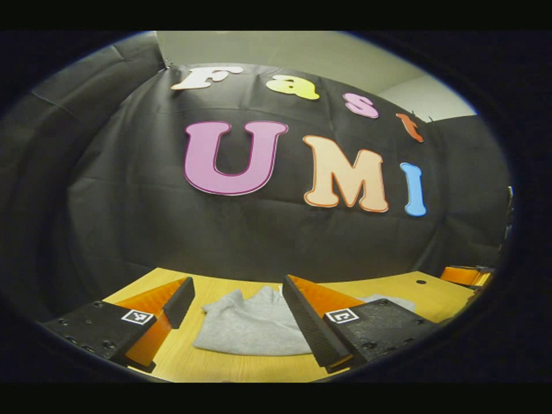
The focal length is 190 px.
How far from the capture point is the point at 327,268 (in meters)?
0.574

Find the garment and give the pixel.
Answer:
(251, 330)

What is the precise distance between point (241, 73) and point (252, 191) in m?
0.532

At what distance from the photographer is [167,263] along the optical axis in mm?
465

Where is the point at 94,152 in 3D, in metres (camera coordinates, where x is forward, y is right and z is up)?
(0.352, -0.579, 0.218)

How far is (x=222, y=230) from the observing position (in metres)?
0.498

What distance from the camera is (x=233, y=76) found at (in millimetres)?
512

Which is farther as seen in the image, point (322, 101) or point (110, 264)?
point (322, 101)

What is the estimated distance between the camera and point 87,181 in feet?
1.131

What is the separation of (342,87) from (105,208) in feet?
3.542

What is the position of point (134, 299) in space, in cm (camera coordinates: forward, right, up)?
(7.2, -8.2, -6.5)

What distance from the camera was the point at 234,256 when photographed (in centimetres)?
50.7

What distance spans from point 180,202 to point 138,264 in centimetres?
27.7

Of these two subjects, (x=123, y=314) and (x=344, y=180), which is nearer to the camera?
(x=123, y=314)

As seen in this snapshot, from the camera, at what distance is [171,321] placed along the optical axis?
0.074 metres

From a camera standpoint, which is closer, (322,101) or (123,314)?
(123,314)

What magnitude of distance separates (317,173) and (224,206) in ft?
0.980

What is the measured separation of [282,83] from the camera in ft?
1.797
